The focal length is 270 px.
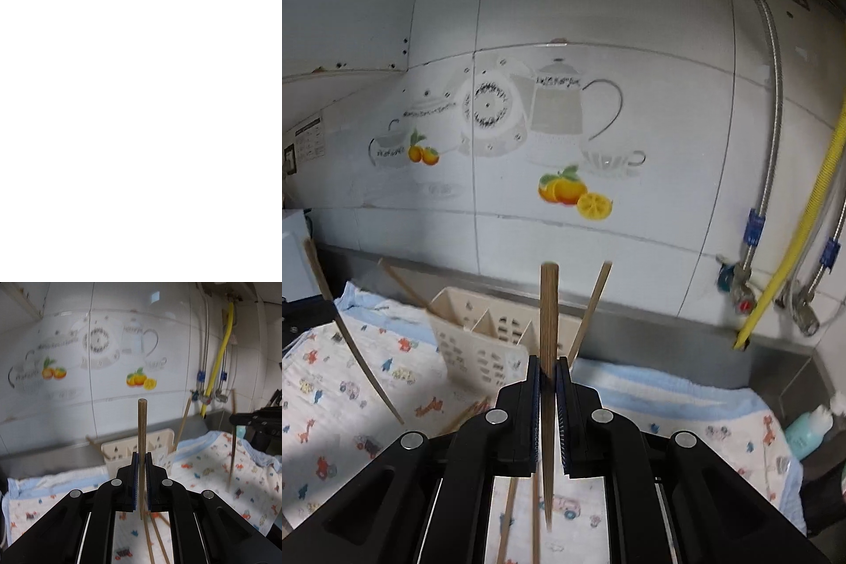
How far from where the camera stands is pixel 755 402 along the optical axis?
348 millimetres

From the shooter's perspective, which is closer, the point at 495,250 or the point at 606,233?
the point at 606,233

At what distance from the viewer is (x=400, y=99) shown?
303 mm

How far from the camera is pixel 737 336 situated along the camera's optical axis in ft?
1.21

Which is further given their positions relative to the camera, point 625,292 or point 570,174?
point 625,292

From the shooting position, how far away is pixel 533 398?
0.269ft

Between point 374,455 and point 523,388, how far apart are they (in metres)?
0.36

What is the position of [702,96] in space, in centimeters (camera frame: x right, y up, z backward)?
(16.8, 22.0, -23.5)

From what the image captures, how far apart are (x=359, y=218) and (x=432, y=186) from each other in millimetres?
236

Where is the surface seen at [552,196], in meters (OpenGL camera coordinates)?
(-0.014, 0.114, -0.351)

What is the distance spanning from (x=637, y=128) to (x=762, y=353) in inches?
15.73

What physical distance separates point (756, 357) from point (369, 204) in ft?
2.54

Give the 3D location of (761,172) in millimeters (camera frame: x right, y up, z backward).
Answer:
(254, 141, -259)

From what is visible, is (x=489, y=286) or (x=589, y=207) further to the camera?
(x=489, y=286)

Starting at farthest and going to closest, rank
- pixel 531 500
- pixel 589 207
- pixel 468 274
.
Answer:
1. pixel 468 274
2. pixel 589 207
3. pixel 531 500

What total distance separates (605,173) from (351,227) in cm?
55.2

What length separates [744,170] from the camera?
0.873ft

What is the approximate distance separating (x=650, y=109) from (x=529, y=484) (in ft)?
1.56

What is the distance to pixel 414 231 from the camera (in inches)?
17.09

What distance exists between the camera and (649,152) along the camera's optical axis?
29.2cm

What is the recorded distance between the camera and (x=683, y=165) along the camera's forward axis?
0.29 m

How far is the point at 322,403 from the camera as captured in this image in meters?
0.28

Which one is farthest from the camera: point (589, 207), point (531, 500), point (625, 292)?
point (625, 292)
